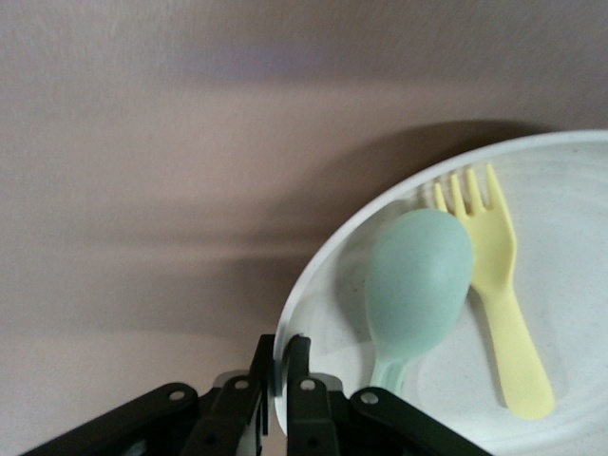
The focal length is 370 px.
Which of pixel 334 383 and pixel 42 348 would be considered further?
pixel 42 348

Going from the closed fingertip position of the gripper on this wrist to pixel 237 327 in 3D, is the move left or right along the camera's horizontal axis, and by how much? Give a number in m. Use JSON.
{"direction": "left", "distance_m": 0.023}

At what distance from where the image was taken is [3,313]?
0.175 metres

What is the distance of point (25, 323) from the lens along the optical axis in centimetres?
17.9

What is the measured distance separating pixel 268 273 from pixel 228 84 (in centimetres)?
7.8

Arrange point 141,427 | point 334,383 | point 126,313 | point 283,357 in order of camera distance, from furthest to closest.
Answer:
point 126,313
point 283,357
point 334,383
point 141,427

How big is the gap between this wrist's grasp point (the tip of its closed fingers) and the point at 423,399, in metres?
0.076

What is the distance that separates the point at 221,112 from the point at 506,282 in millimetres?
124

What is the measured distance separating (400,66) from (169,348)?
0.164 metres

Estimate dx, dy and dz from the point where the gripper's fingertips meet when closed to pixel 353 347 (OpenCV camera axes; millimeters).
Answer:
(32, -10, 2)

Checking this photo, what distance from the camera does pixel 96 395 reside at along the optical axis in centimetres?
20.8

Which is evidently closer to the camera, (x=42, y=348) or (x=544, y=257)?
(x=544, y=257)

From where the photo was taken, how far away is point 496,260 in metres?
0.138

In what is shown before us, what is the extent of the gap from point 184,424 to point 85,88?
111mm

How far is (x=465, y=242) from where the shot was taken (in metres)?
0.128

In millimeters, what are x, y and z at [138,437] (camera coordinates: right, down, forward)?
(-45, 54, 96)

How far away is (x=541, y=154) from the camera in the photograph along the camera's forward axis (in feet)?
0.405

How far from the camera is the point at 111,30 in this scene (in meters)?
0.112

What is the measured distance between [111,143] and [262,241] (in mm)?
66

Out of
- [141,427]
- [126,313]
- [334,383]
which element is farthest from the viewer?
[126,313]

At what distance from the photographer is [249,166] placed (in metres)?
0.134

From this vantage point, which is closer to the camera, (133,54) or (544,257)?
(133,54)

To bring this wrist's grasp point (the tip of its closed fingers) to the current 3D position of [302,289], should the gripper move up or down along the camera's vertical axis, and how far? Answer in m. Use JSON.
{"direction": "up", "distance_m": 0.041}

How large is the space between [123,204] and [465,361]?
0.544 ft

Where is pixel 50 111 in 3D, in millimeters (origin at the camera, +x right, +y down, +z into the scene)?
(-88, -41, 125)

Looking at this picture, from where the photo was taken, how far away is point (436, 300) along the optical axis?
126mm

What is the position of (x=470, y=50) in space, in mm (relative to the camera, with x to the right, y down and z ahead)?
(50, -56, 113)
